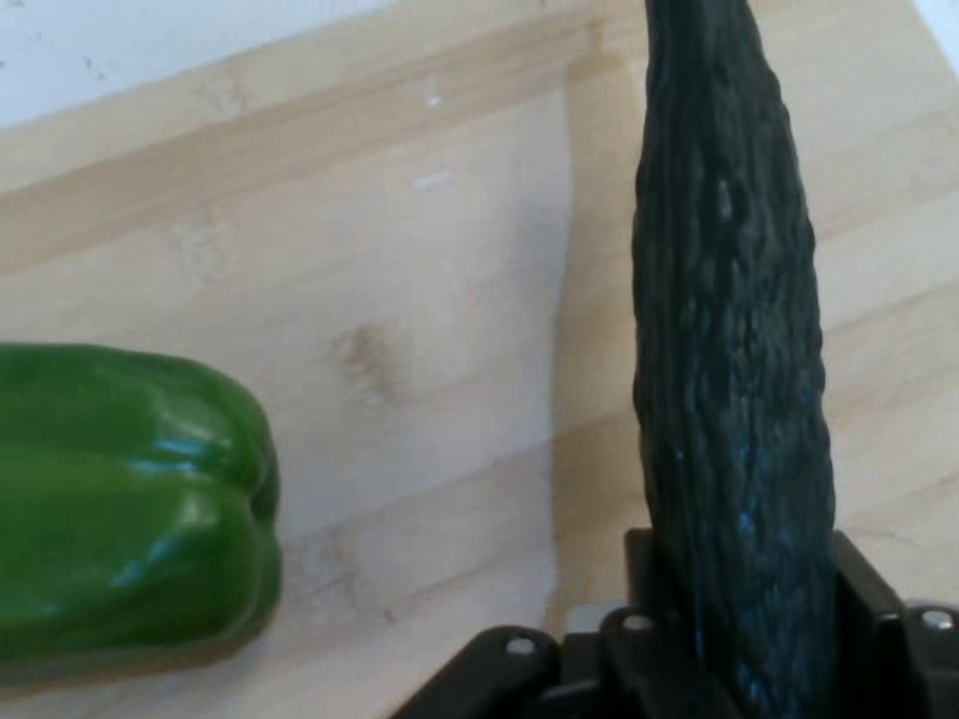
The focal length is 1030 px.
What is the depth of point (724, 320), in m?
0.16
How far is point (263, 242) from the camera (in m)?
0.28
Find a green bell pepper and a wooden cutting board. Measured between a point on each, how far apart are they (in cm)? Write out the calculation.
Green bell pepper: pixel (139, 471), depth: about 20.2 cm
Wooden cutting board: pixel (367, 215), depth: about 28.7 cm
Gap across the image: about 7.2 cm
Depth gap = 28.7 - 20.2 = 8.5 cm
Distance = sqrt(gap across the image^2 + depth gap^2) = sqrt(7.2^2 + 8.5^2) = 11.1 cm
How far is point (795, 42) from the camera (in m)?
0.31
